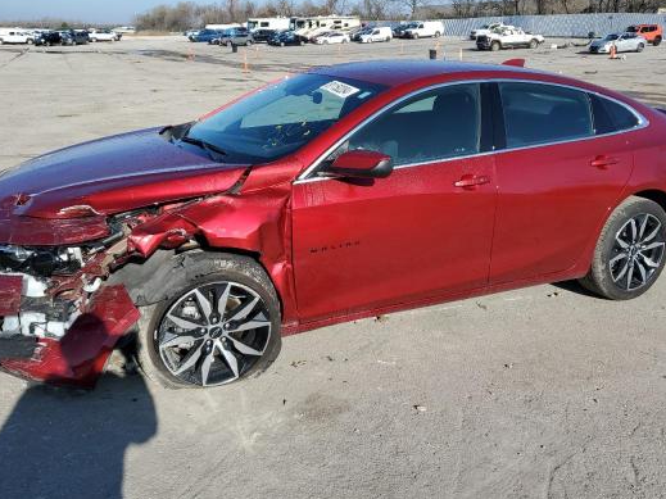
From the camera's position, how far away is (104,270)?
3297mm

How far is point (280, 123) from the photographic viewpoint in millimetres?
4087

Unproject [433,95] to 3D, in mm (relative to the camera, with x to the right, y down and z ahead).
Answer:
(588, -905, 3878)

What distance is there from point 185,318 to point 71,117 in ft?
40.4

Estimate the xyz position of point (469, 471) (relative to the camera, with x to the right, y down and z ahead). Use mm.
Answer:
(596, 973, 2953)

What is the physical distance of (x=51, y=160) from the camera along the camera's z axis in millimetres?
4109

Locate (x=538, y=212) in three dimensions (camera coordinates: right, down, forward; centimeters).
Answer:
(125, -23, 403)

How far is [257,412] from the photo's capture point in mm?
3363

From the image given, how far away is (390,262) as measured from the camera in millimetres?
3698

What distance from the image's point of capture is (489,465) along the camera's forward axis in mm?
2996

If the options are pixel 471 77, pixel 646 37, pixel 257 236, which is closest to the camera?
pixel 257 236

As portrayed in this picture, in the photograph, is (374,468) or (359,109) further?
(359,109)

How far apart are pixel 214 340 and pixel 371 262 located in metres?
0.93

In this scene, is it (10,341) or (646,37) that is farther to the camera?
(646,37)

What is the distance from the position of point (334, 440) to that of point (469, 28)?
80.2 m

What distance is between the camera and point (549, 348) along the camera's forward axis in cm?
401

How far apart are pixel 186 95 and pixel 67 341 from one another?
16199 mm

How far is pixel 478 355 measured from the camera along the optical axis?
12.8 ft

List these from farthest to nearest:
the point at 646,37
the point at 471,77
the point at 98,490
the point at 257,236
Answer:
the point at 646,37, the point at 471,77, the point at 257,236, the point at 98,490

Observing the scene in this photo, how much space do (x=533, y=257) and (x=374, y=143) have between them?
1.30 m

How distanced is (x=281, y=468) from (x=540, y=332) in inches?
79.4

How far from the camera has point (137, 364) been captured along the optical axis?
11.6ft

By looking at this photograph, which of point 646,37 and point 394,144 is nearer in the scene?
point 394,144
